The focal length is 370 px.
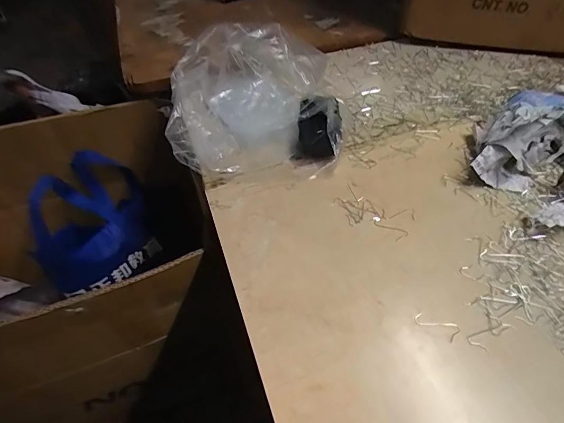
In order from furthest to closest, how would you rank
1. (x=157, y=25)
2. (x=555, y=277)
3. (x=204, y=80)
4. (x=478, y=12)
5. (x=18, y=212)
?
(x=157, y=25) → (x=18, y=212) → (x=478, y=12) → (x=204, y=80) → (x=555, y=277)

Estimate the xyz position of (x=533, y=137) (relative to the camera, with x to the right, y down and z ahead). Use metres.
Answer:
(0.282, -0.083, 0.418)

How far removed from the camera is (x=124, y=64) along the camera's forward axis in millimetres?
630

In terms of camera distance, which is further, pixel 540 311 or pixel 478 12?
pixel 478 12

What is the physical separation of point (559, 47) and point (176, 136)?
607 millimetres

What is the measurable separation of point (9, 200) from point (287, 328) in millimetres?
579

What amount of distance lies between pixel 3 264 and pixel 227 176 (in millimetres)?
538

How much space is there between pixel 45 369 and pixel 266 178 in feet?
1.193

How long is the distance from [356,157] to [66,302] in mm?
363

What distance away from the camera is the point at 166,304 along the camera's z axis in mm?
468

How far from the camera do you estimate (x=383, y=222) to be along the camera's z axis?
393 mm

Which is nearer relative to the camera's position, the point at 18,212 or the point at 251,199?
the point at 251,199

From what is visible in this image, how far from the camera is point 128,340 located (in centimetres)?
49.0

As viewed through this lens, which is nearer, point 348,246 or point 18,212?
point 348,246

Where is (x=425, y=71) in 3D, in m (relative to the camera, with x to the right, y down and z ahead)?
(0.230, -0.226, 0.600)

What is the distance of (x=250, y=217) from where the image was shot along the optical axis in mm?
410

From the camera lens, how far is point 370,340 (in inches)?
12.14

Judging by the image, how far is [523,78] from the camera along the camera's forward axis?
57.4 cm

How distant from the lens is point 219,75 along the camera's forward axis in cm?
55.1

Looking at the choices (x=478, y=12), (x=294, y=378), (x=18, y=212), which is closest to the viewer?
(x=294, y=378)

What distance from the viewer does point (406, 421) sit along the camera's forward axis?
266mm

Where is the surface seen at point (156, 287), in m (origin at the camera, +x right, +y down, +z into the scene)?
(-0.144, 0.087, 0.430)

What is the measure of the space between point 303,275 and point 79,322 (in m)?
0.261
